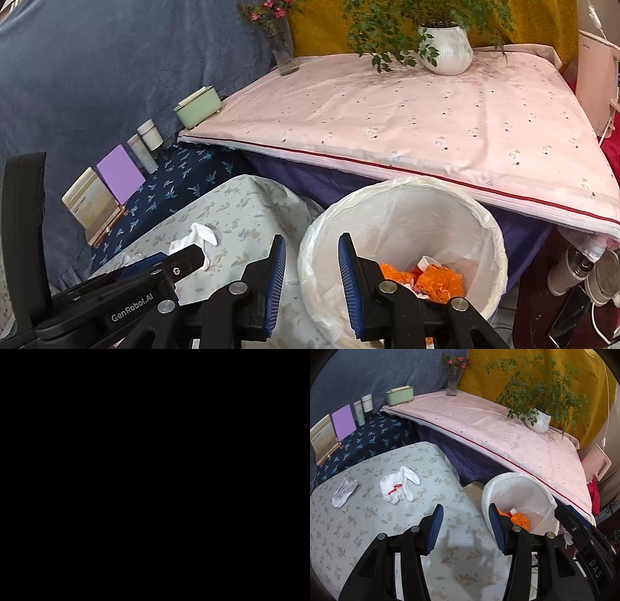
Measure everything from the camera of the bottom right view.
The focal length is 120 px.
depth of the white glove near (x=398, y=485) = 256 millimeters
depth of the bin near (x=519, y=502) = 425 millimeters
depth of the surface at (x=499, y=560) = 195 millimeters
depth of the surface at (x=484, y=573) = 175 millimeters
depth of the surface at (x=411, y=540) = 64 millimeters
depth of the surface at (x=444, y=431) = 446 millimeters
